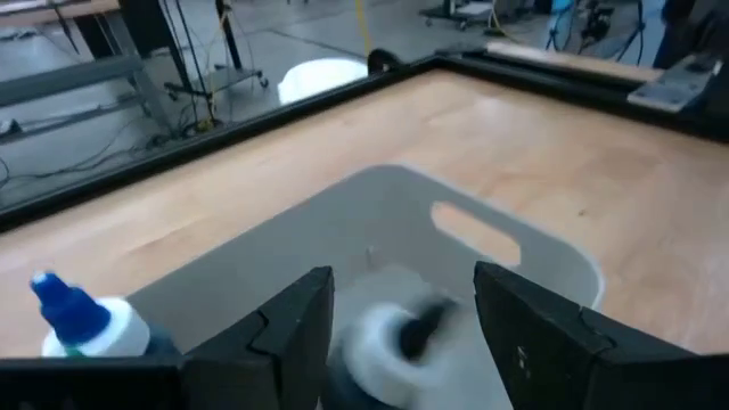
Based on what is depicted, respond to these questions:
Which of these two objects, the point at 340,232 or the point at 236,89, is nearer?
the point at 340,232

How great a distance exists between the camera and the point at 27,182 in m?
2.068

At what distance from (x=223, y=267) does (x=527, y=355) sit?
15.0 cm

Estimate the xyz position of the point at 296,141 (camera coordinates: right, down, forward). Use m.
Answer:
(-0.083, -0.080, 0.436)

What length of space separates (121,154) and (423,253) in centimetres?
260.1

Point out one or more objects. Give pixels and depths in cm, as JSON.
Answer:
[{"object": "blurred bottle", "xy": [387, 335], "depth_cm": 16.1}]

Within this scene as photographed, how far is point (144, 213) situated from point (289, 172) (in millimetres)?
142

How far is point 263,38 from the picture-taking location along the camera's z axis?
4.251 metres

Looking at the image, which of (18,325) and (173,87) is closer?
(18,325)

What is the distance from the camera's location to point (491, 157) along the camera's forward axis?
37.2cm

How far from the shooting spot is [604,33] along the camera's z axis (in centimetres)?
265.2

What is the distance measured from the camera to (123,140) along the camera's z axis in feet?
7.956

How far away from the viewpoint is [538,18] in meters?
4.045

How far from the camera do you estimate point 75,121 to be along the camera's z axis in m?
2.392

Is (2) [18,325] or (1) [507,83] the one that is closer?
(2) [18,325]

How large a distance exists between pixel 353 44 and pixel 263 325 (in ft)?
13.755

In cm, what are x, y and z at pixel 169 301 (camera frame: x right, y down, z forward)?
(-9.2, 4.2, 17.0)

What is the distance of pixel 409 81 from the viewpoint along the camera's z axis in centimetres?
56.0
